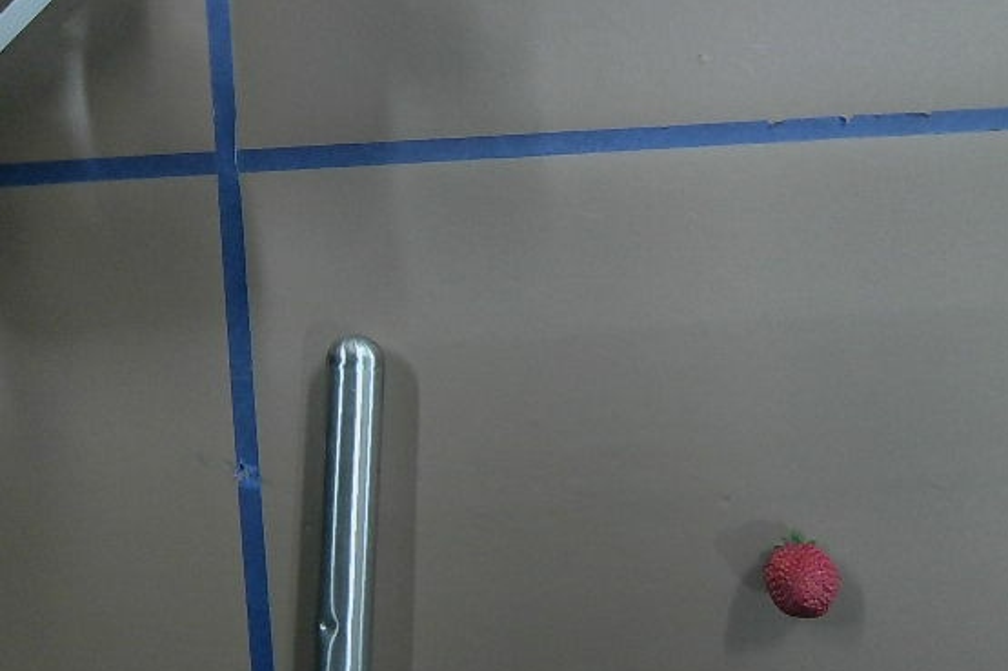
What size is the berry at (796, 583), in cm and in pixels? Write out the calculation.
Real size ≈ 3.0 cm
Edges: (776, 604), (827, 553)
Apparent size = √((827 − 776)² + (604 − 553)²) = 72 px
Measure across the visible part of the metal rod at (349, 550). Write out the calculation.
Real size ≈ 2.1 cm
Edges: (322, 549), (373, 551)
Apparent size = √((373 − 322)² + (551 − 549)²) = 51 px
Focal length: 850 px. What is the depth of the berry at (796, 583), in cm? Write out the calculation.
Depth = focal length × real size ÷ apparent size = 850 × 3.0 ÷ 72 = 35.4 cm
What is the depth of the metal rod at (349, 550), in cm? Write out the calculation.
Depth = focal length × real size ÷ apparent size = 850 × 2.1 ÷ 51 = 35.0 cm
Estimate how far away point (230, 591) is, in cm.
36.5
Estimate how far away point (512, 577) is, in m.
0.37
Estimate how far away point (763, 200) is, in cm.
36.3
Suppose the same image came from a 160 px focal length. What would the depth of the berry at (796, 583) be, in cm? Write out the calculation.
Depth = focal length × real size ÷ apparent size = 160 × 3.0 ÷ 72 = 6.7 cm
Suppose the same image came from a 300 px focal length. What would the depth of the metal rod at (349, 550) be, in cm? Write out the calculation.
Depth = focal length × real size ÷ apparent size = 300 × 2.1 ÷ 51 = 12.4 cm
